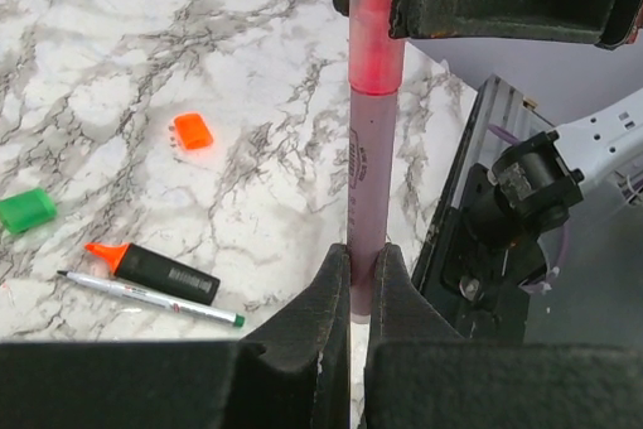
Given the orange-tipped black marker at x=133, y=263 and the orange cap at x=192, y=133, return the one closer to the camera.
orange-tipped black marker
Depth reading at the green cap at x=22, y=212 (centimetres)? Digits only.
35
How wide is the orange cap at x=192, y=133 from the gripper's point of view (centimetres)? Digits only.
3
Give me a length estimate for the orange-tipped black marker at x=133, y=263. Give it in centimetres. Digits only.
10
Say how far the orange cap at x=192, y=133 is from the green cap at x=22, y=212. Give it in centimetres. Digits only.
15
